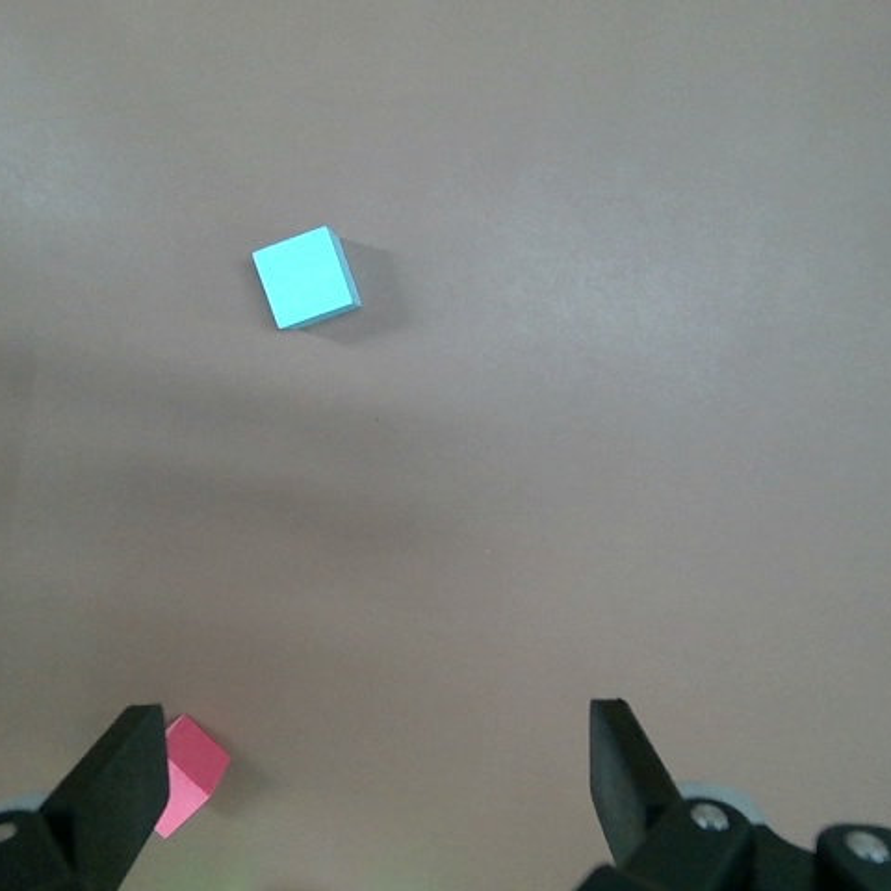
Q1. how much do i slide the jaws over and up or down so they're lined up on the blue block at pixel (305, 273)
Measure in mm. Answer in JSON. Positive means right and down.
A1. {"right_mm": -75, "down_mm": -144}

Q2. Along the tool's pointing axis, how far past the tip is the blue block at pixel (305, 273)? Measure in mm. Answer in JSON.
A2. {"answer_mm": 380}

